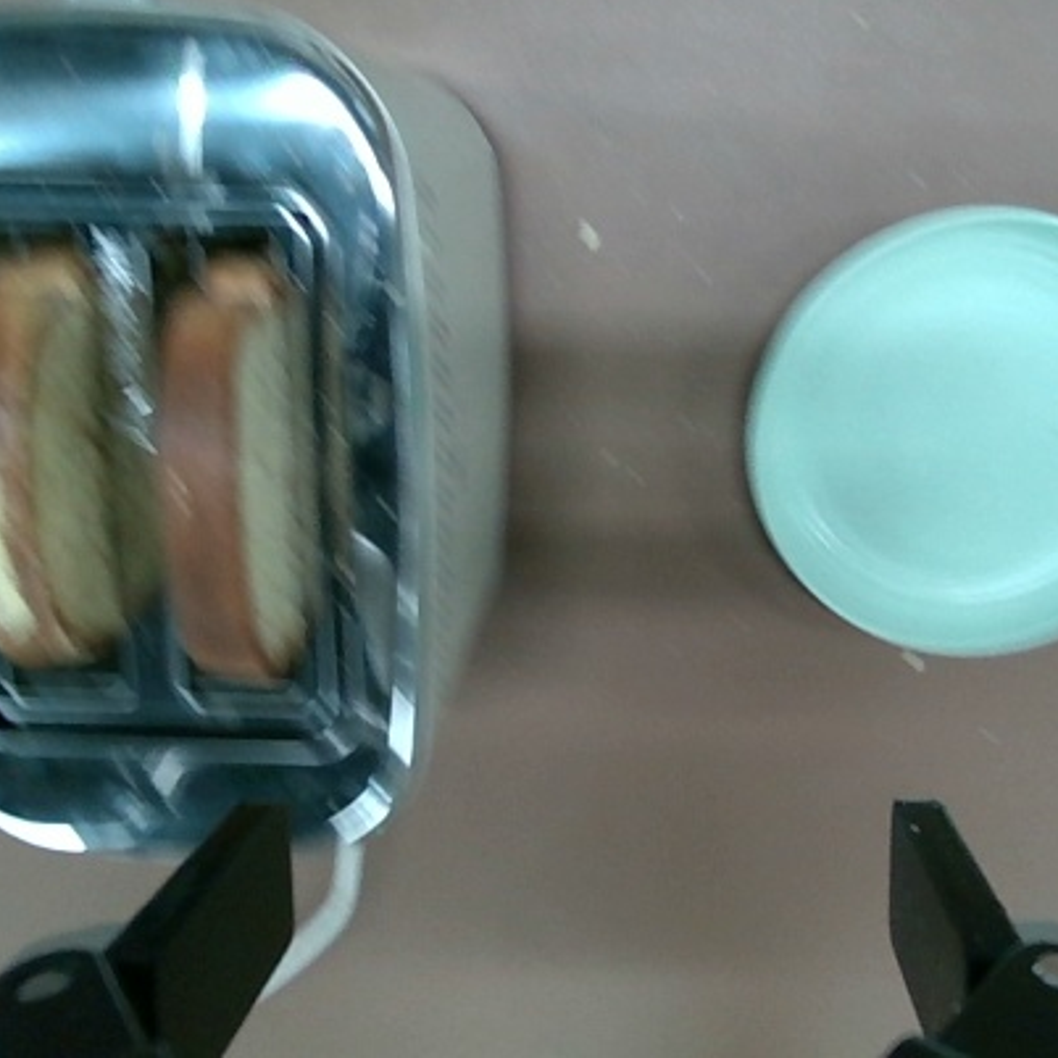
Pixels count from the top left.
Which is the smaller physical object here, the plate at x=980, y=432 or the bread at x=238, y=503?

The bread

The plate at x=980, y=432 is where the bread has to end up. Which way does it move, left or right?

Right

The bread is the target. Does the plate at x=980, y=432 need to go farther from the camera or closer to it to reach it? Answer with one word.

Closer

